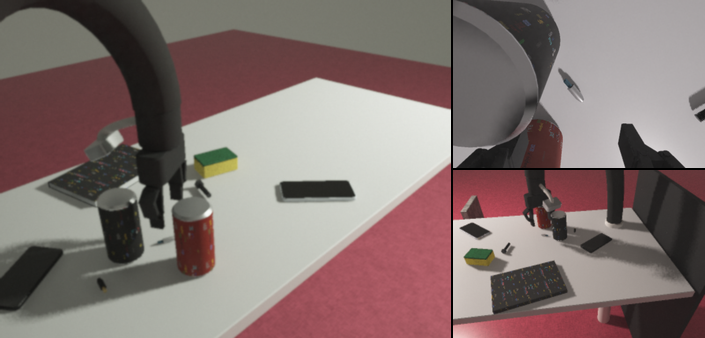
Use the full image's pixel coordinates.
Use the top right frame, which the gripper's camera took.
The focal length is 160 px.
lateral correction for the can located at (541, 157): left
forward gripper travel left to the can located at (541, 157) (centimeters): 0.6
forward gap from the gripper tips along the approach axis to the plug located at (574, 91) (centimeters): 5.9
